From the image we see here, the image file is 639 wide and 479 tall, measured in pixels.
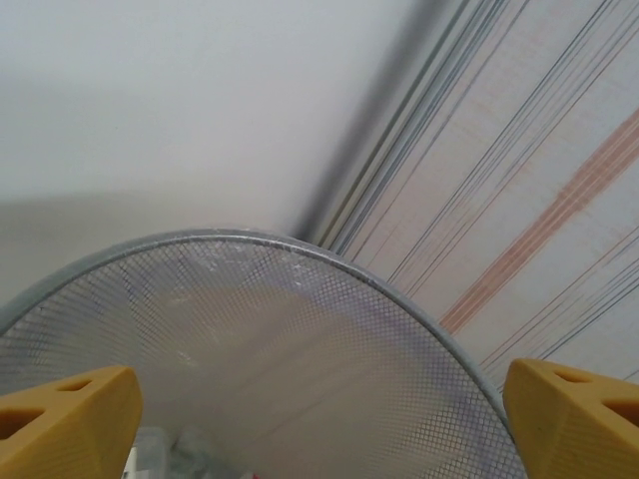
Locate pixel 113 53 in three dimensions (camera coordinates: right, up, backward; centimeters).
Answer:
(-16.7, 15.2, -31.9)

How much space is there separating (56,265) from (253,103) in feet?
0.947

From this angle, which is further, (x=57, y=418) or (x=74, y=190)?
(x=74, y=190)

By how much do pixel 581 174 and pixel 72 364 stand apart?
1.795ft

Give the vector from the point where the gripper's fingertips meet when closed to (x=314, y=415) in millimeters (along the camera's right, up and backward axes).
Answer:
(-2, -101, -200)

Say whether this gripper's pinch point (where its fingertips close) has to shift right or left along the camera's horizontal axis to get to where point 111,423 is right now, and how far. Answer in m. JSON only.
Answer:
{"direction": "left", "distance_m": 0.045}

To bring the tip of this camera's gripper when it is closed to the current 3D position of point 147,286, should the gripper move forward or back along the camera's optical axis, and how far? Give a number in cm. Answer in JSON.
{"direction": "forward", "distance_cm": 11.5}

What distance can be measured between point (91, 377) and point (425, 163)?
571 mm

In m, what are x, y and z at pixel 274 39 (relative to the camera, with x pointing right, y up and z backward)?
(-0.045, 0.215, -0.421)

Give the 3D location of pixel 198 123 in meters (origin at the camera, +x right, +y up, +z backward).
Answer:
(-0.130, 0.126, -0.430)

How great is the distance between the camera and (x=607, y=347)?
492 mm

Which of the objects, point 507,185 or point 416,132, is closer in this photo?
point 507,185

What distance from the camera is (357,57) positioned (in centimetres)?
53.9

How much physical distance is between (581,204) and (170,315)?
0.494 meters

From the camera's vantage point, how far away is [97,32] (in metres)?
0.300

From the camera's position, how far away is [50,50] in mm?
288

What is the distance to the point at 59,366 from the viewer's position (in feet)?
0.569

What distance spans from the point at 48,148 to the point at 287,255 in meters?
0.248

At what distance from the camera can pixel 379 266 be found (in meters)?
0.679

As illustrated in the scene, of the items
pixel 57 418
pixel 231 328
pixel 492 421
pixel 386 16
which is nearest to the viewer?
pixel 57 418

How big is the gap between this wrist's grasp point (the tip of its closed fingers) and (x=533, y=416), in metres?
0.047

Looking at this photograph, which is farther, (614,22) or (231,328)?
(614,22)

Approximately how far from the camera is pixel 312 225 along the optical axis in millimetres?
744

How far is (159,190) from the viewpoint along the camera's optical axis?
45.8 cm

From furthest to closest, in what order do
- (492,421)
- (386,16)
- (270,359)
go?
1. (386,16)
2. (270,359)
3. (492,421)

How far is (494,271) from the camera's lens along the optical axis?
1.839 feet

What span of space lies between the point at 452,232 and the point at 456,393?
38.3cm
